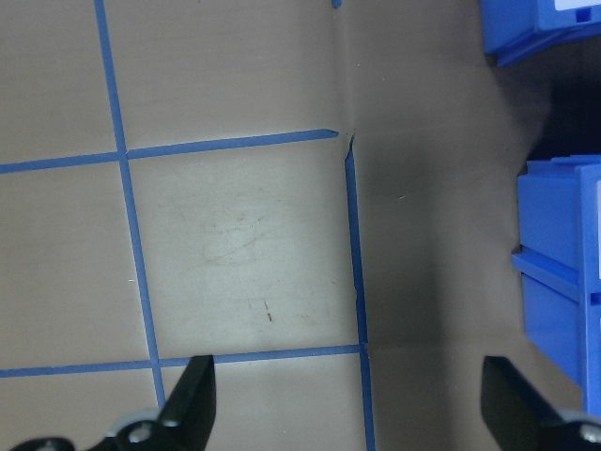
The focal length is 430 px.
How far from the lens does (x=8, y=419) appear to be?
1.736 ft

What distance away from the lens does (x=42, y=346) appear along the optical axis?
0.512 meters

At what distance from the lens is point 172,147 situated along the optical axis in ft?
1.537

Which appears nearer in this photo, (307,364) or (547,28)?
(547,28)

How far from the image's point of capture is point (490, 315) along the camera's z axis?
47.9 cm

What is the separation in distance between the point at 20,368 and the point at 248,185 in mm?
356

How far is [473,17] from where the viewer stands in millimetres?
434

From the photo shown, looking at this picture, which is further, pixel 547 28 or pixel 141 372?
pixel 141 372

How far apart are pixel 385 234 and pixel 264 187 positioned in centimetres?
14.1

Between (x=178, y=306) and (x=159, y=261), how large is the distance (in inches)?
2.21

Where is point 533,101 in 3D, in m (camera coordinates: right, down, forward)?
(0.234, -0.127, 0.443)

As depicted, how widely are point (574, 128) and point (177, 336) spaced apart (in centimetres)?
48.5

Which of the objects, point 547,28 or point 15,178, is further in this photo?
point 15,178

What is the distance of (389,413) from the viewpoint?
0.503 metres

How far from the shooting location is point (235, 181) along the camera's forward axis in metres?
0.471

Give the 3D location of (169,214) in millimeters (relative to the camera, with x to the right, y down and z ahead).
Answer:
(-149, -12, 480)

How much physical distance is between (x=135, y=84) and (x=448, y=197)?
0.353 meters

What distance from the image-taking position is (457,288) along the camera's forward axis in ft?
1.563

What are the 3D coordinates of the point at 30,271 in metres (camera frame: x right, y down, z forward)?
(-0.315, 0.052, 0.498)

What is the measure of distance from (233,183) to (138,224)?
0.117 metres

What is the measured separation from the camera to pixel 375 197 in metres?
0.466
